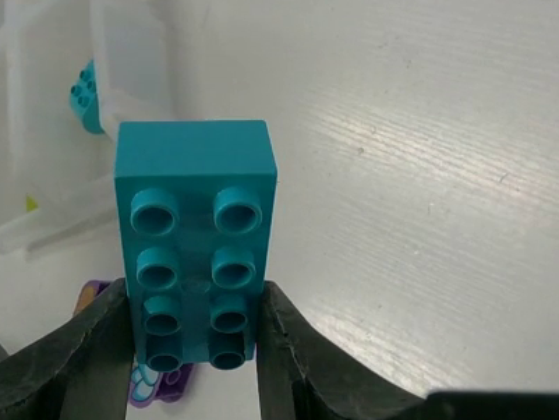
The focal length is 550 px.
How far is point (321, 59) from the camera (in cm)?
36.5
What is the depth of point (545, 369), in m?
0.262
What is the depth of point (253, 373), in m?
0.374
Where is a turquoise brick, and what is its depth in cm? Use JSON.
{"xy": [194, 182], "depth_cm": 10.4}
